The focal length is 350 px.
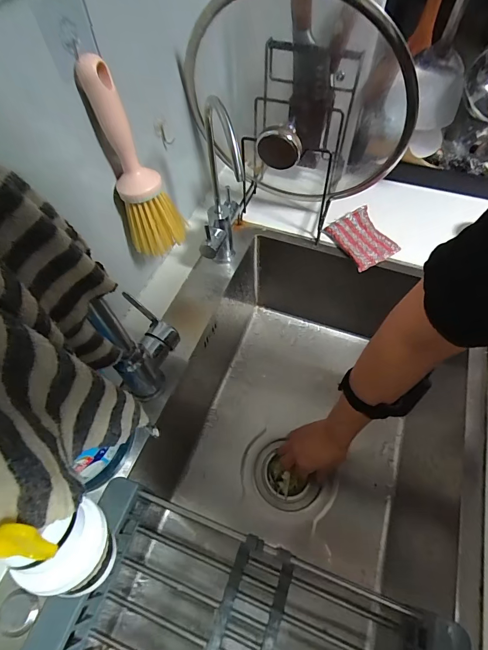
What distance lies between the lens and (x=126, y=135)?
37.0 centimetres

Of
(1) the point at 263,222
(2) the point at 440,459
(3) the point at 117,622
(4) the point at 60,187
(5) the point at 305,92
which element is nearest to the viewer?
(4) the point at 60,187

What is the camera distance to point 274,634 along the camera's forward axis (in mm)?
384

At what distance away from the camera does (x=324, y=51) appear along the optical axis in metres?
0.478

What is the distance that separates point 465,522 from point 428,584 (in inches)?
14.62

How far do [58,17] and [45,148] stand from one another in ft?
0.406

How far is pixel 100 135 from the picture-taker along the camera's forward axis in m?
0.368

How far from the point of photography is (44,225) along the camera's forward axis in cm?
18.9

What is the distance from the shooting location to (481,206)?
63.2 cm

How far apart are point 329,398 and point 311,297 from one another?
0.661ft

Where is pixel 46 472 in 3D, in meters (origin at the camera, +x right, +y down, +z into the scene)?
(-0.075, 0.056, 0.133)

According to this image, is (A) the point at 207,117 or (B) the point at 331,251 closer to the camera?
(A) the point at 207,117

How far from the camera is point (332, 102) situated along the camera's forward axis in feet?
1.818

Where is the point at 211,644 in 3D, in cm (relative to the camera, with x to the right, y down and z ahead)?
(-3.5, 34.8, 38.0)

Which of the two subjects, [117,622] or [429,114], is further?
[429,114]

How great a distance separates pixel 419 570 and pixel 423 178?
28.57 inches

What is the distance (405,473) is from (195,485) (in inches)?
17.38

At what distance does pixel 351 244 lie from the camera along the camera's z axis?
58.0cm

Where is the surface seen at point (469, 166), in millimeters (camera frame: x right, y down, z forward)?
(397, -279, 616)

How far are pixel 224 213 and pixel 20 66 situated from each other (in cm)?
27.5

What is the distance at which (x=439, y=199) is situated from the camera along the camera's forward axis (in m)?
0.658

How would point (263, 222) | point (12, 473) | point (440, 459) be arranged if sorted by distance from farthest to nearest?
point (440, 459)
point (263, 222)
point (12, 473)

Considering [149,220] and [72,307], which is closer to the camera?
[72,307]
